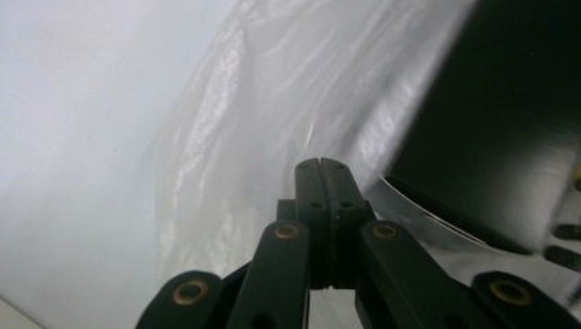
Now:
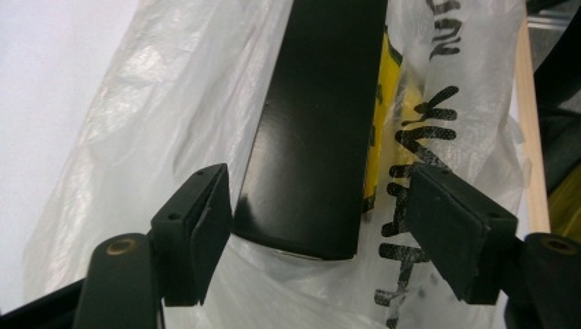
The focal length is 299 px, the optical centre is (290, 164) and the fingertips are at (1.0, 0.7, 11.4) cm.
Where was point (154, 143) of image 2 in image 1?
[300, 46]
